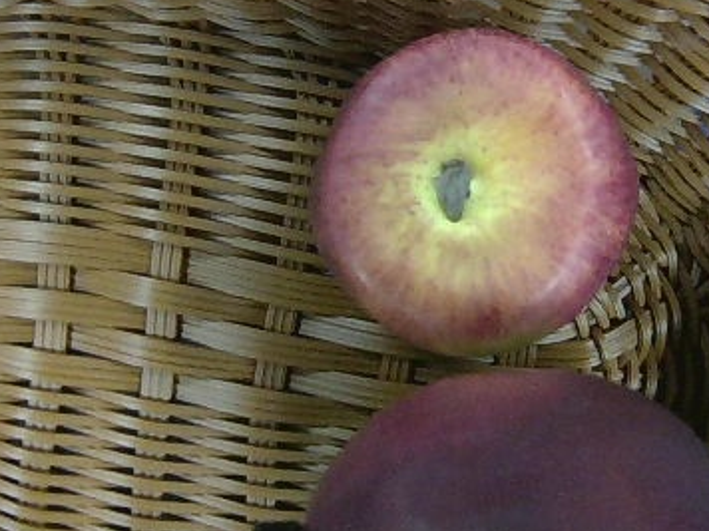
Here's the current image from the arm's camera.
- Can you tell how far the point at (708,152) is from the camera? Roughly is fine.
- The depth is 0.23 m.
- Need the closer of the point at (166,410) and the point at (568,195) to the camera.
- The closer one is the point at (568,195).
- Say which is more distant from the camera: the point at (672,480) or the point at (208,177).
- That's the point at (208,177).
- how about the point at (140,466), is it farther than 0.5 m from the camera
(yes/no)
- no
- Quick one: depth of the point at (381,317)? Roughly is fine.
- It's 0.20 m away.
